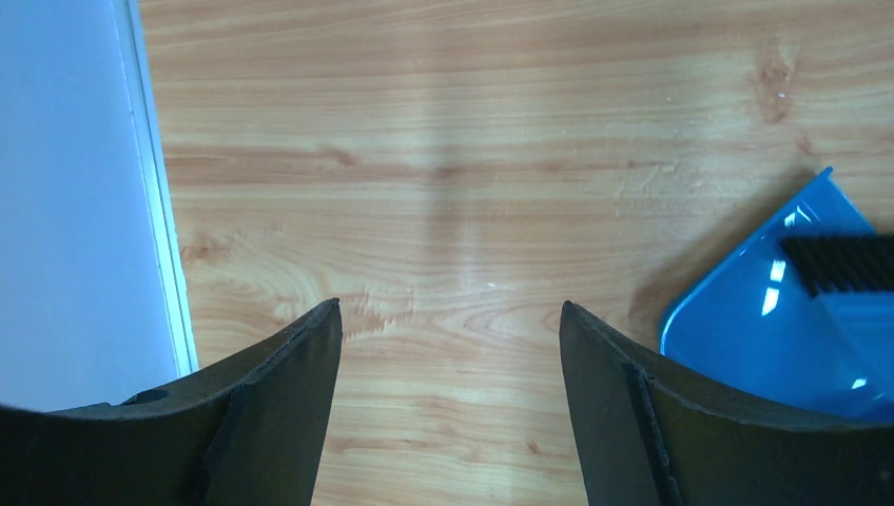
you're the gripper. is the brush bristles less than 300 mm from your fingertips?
yep

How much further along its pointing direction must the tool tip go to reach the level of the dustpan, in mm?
35 mm

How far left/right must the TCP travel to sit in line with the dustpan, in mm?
154 mm to the right

